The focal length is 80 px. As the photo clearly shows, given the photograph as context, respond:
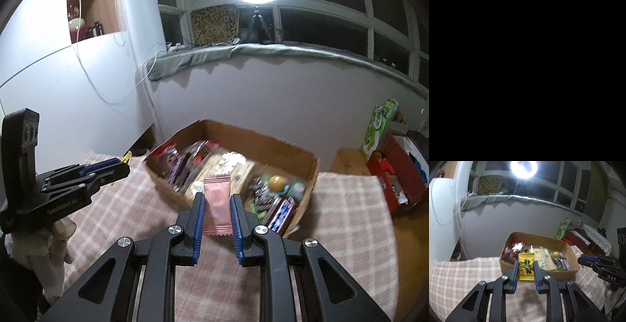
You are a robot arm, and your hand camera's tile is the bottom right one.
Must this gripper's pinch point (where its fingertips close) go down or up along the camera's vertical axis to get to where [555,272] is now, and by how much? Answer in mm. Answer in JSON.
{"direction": "down", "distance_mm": 42}

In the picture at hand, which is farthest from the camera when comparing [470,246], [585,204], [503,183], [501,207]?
[503,183]

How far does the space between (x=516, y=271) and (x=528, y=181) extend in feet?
4.851

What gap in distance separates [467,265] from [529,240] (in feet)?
0.904

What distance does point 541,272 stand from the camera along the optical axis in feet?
0.294

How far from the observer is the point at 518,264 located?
0.113 m

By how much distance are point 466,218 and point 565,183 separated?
2018 mm

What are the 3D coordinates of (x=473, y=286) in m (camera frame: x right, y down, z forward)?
(-0.155, 0.126, 0.155)

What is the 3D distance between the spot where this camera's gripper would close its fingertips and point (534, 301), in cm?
13.0

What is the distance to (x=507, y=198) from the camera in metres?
0.494

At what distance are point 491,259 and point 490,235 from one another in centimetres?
43.8

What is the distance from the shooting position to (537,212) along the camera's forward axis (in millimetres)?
664

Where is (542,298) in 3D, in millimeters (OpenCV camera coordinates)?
(47, 157, 172)

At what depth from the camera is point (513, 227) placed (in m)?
0.666

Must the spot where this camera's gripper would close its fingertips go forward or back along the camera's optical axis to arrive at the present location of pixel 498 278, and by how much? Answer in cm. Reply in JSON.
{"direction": "back", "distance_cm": 5.5}

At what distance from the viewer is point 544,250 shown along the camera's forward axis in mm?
284

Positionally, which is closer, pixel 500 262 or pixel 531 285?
pixel 500 262

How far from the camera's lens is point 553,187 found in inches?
48.10

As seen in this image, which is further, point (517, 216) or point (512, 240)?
point (517, 216)

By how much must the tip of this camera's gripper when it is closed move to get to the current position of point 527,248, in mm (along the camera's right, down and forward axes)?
(5, -13, 198)

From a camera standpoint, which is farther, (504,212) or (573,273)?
(504,212)

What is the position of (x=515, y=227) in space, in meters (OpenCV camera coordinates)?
(-0.094, -0.148, 0.675)

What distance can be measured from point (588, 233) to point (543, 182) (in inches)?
48.83

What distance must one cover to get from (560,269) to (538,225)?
0.578m

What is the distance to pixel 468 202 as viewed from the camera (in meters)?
0.381

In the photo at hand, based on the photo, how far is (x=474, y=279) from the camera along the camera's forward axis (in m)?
0.174

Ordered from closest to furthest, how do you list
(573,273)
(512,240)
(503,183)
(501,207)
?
(573,273) < (512,240) < (501,207) < (503,183)
